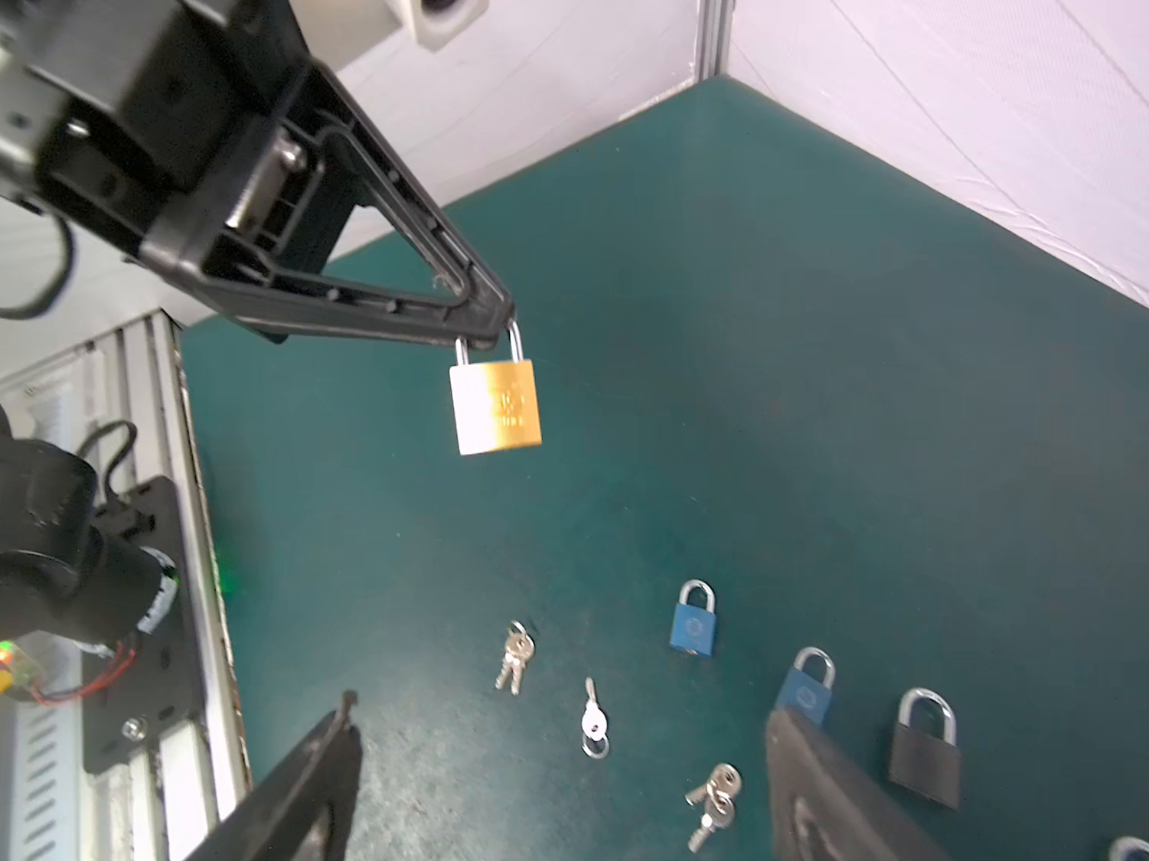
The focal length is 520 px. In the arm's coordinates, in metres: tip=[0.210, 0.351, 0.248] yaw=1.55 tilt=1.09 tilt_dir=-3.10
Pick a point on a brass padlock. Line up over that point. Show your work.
Brass padlock: pixel (497, 419)
Spot straight below the gripper: (604, 801)
Gap right in the image ≈ -0.019 m
Gap up in the image ≈ 0.081 m
Image right, in the arm's axes = (cos(yaw), sin(yaw)) = (cos(1.55), sin(1.55)) = (0.021, 1.000)
Image up, in the arm's axes = (-sin(yaw), cos(yaw)) = (-1.000, 0.021)
Move = gap right · image right + gap up · image up = -0.019 · (0.021, 1.000) + 0.081 · (-1.000, 0.021) = (-0.081, -0.017) m
New position = tip + move = (0.210, 0.351) + (-0.081, -0.017) = (0.129, 0.334) m
Length of the move = √((-0.081)² + (-0.017)²) = 0.083 m
Lined up before moving (within 0.02 m)? 0.083 ≥ 0.02, so no
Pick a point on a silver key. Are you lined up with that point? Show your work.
Silver key: pixel (517, 642)
Spot straight below the gripper: (604, 801)
Gap right in the image ≈ -0.051 m
Gap up in the image ≈ 0.080 m
Image right, in the arm's axes = (cos(yaw), sin(yaw)) = (cos(1.55), sin(1.55)) = (0.021, 1.000)
Image up, in the arm's axes = (-sin(yaw), cos(yaw)) = (-1.000, 0.021)
Move = gap right · image right + gap up · image up = -0.051 · (0.021, 1.000) + 0.080 · (-1.000, 0.021) = (-0.081, -0.049) m
New position = tip + move = (0.210, 0.351) + (-0.081, -0.049) = (0.129, 0.302) m
Length of the move = √((-0.081)² + (-0.049)²) = 0.095 m
Lined up (within 0.02 m)? 0.095 ≥ 0.02, so no
